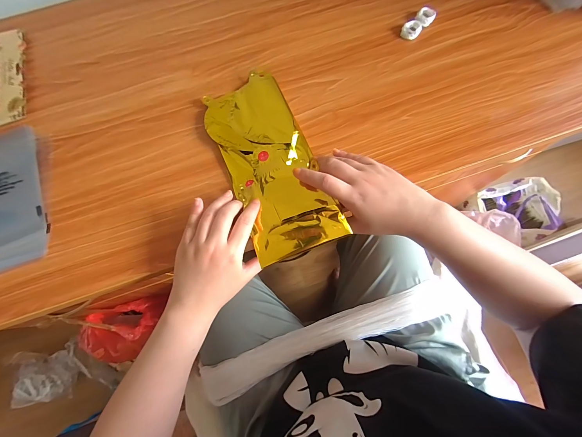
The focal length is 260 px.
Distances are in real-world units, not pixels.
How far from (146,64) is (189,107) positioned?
4.60 inches

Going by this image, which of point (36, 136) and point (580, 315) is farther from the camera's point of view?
point (36, 136)

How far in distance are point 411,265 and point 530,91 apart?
1.055ft

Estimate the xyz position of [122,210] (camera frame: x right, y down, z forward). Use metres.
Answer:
(-0.228, -0.011, 0.352)

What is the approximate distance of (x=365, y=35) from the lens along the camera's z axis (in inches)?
17.06

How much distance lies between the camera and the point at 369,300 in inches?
19.33

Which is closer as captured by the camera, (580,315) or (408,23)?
(580,315)

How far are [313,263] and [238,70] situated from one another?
0.802 m

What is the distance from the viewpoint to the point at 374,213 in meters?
0.307

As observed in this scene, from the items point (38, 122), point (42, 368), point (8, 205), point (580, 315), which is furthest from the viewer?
point (42, 368)

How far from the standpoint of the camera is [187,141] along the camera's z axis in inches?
15.31

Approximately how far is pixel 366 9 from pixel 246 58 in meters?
0.226

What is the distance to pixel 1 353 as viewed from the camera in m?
1.077

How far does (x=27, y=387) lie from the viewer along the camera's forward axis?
873mm

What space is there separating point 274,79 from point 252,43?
0.093 m

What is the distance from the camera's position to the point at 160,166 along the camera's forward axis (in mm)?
375

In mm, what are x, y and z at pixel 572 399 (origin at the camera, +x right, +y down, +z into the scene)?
(240, 154, 222)

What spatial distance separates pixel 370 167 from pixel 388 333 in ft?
1.032

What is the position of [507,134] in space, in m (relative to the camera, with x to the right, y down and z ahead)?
(0.296, -0.114, 0.357)

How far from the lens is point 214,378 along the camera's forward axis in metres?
0.457

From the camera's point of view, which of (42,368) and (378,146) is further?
(42,368)

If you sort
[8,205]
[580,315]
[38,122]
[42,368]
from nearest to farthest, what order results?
[580,315] → [8,205] → [38,122] → [42,368]

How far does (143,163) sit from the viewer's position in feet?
1.241
